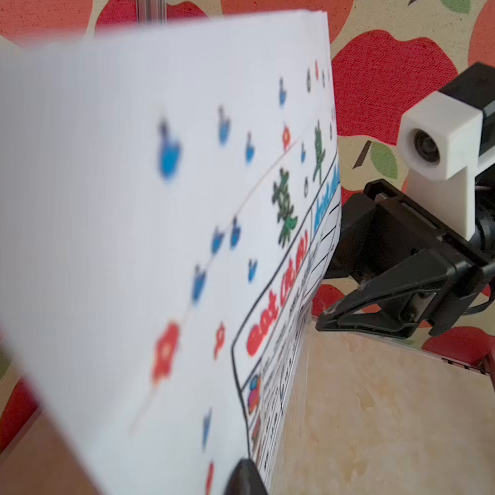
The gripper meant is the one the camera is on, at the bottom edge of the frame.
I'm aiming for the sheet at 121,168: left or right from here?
left
